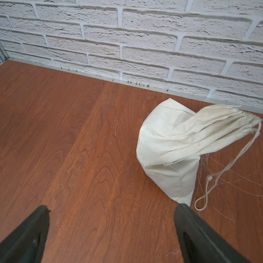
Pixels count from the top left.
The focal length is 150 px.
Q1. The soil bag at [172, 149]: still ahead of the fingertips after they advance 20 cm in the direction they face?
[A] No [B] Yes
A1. A

